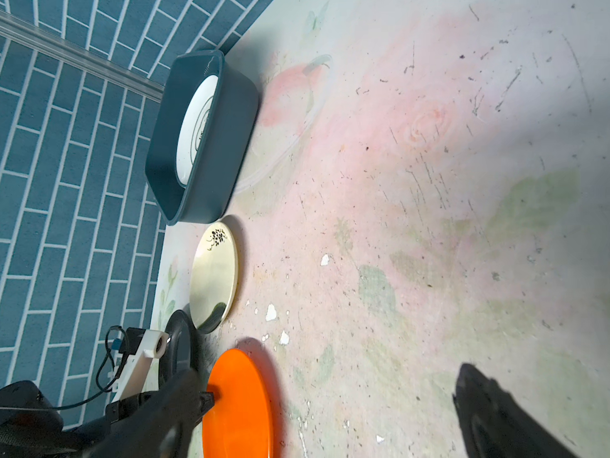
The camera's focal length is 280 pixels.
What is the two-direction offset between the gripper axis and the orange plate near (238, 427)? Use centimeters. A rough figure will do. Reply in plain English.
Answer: Move the gripper 9 centimeters left and 26 centimeters down.
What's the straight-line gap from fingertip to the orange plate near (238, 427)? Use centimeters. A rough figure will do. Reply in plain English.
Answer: Roughly 31 centimeters.
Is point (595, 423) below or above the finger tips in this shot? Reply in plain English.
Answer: Point (595, 423) appears below the finger tips in the shot.
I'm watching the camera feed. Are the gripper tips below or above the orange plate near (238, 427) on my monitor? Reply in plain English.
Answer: The gripper tips appear above the orange plate near (238, 427) in the frame.
